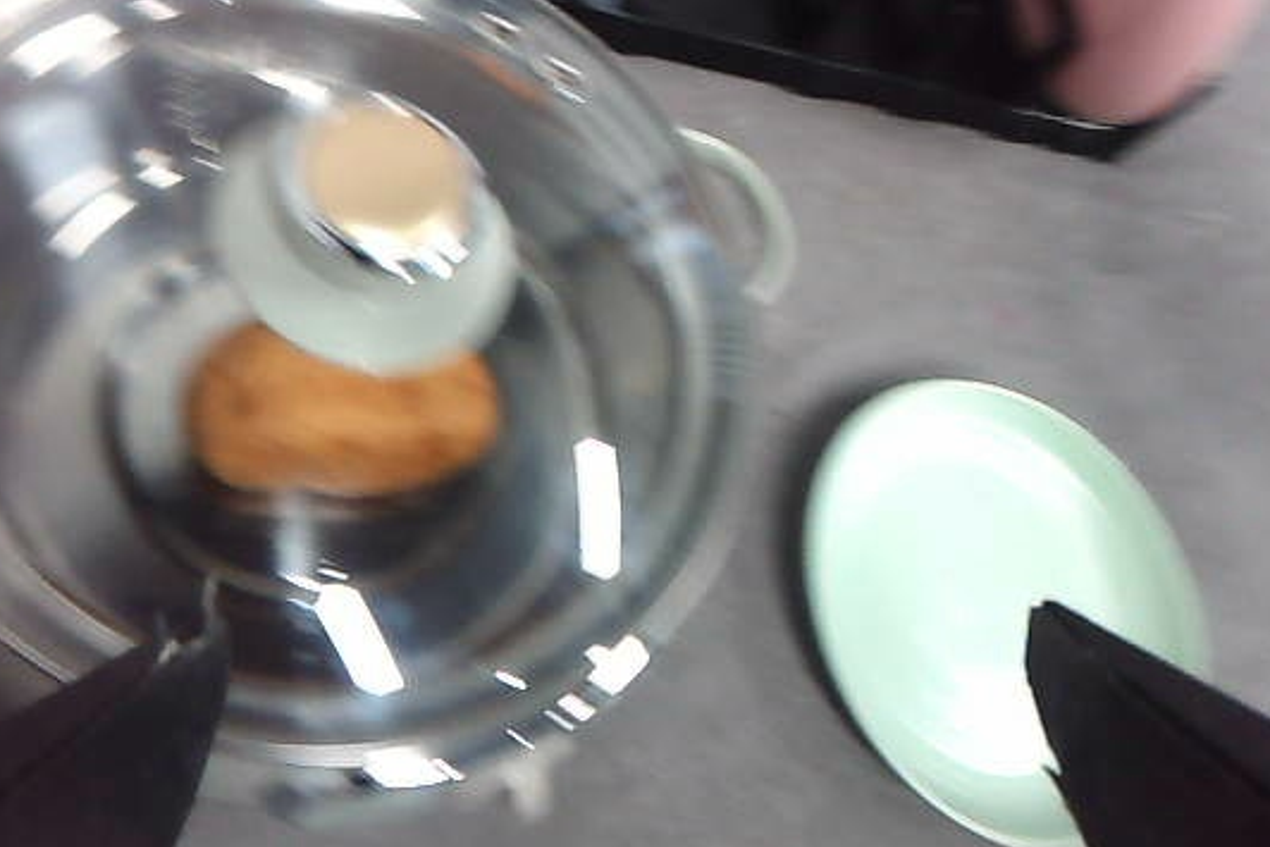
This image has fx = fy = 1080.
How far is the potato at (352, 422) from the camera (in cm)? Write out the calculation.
Actual size ~ 9.3 cm
Opposite edges: (186, 400), (491, 441)
Apparent size = sqrt((491 - 186)**2 + (441 - 400)**2) = 308 px
Depth = focal length * actual size / apparent size = 1080 * 9.3 / 308 = 32.6 cm
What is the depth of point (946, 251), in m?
0.588
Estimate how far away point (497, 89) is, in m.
0.345
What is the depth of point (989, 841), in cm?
46.1
